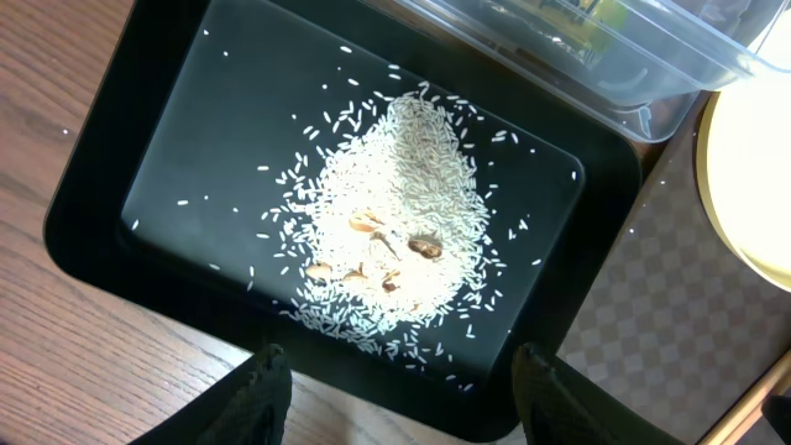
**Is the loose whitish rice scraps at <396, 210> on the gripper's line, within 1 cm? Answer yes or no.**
No

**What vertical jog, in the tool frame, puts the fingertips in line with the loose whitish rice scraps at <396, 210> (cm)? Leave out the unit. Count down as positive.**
3

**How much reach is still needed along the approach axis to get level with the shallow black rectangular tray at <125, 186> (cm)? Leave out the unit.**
15

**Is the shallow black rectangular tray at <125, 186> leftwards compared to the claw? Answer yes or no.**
Yes

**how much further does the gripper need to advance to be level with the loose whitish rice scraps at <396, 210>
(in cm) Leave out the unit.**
15

